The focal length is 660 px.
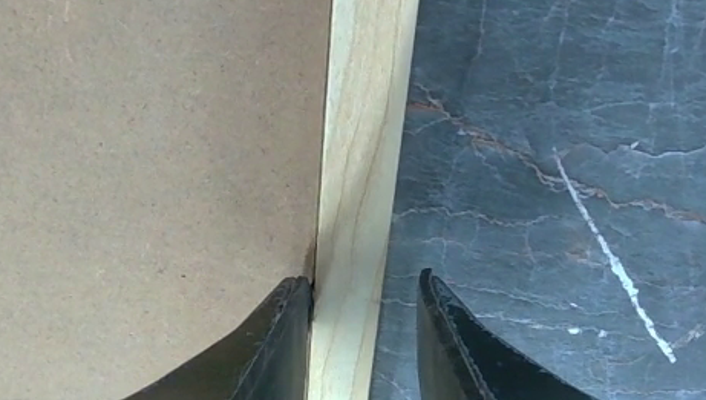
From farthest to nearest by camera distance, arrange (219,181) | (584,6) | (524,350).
(524,350) > (219,181) > (584,6)

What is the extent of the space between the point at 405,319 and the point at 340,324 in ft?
0.061

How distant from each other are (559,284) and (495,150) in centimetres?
3.9

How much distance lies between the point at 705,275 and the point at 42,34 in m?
0.157

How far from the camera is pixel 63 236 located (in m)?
0.161

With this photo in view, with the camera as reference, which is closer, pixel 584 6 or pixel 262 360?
pixel 262 360

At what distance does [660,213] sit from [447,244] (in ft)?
0.160

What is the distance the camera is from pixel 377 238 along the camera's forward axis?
15.0 cm

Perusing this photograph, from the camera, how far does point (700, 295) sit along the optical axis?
0.157m

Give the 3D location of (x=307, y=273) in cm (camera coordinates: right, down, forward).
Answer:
(-1.1, 1.8, 16.0)

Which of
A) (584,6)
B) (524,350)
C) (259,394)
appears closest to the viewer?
(259,394)

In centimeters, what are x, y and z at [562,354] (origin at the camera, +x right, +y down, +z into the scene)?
(5.5, 4.0, 17.0)

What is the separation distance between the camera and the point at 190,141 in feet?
0.478

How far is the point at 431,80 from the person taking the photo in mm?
139

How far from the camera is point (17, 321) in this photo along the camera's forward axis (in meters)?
0.175

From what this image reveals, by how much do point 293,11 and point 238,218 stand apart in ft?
0.163

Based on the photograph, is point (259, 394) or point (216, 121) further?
point (216, 121)

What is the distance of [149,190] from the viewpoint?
15.2cm

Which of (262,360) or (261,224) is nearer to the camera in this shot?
(262,360)

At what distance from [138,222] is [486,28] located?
3.55 inches

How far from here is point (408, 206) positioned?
153 millimetres

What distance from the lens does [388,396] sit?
0.182 m

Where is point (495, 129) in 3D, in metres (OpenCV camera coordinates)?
(0.031, -0.015, 0.143)
